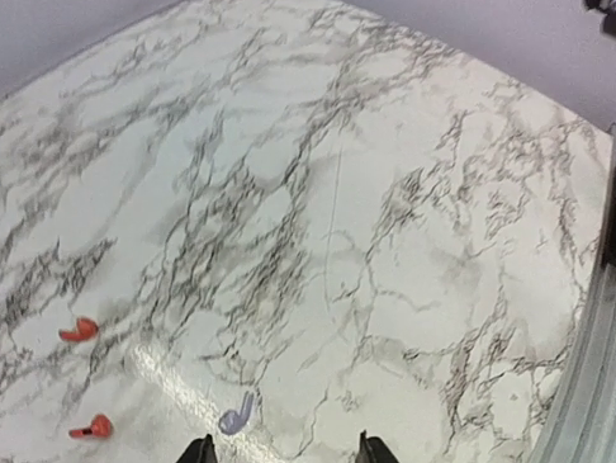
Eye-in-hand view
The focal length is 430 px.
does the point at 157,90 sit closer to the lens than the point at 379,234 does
no
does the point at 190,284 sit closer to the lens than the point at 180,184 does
yes
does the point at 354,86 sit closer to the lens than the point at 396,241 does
no
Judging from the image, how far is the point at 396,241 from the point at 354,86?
23 cm
